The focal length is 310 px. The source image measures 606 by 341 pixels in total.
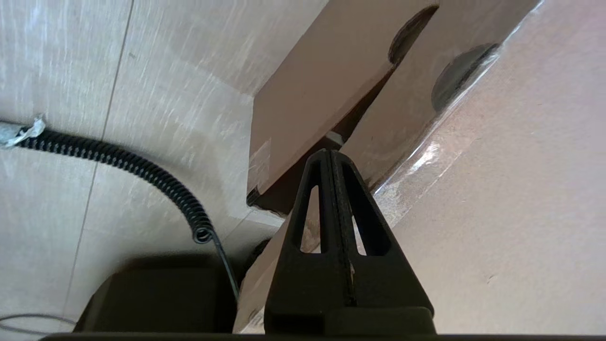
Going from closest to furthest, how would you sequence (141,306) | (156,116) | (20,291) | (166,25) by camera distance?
(166,25) < (156,116) < (141,306) < (20,291)

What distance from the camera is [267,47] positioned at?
10.58 inches

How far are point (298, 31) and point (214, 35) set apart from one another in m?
0.071

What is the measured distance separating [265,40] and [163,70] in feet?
0.321

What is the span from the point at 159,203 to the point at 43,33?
239mm

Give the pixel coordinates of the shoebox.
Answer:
(497, 189)

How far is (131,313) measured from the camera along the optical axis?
1.436 ft

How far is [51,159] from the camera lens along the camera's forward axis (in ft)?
1.164

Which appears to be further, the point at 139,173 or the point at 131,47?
the point at 139,173

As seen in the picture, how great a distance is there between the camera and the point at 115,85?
286 mm

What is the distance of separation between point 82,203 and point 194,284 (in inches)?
7.72

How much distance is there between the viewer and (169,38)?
256 millimetres

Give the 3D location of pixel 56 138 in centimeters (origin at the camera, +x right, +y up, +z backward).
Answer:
(-25.6, 3.8, -31.8)

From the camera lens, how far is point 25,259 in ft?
1.735

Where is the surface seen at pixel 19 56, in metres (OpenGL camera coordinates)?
(-0.241, 0.100, -0.261)

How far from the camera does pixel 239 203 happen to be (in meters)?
0.438

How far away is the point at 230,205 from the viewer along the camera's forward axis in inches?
17.45

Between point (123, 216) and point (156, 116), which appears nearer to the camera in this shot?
point (156, 116)
